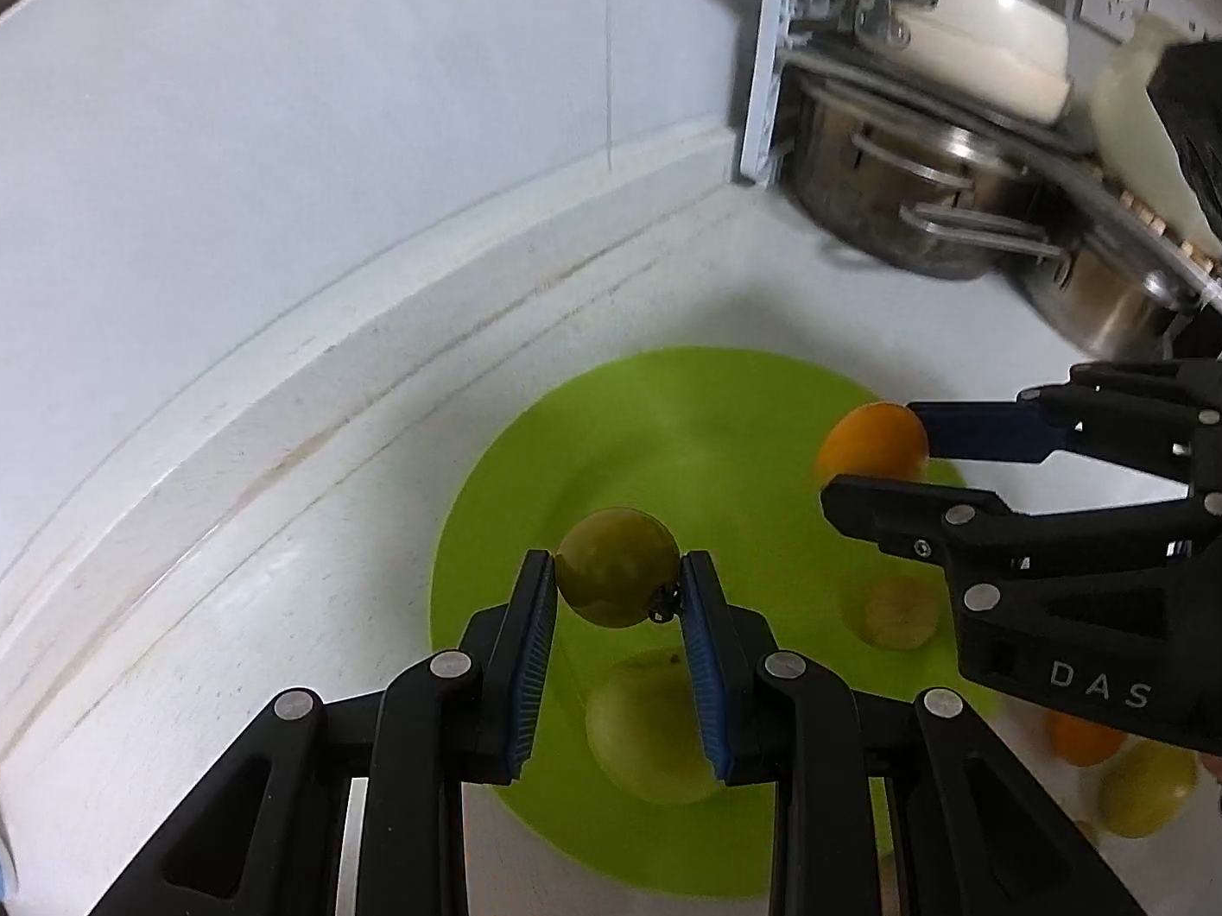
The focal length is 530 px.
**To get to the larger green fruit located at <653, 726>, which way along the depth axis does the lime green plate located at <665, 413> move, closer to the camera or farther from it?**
closer

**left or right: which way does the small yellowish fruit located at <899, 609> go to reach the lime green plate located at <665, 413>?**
left

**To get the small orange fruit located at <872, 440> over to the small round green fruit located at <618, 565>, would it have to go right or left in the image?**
left

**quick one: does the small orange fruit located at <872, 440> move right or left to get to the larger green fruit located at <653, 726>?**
left

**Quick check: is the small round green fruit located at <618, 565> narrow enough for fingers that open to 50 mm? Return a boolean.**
true

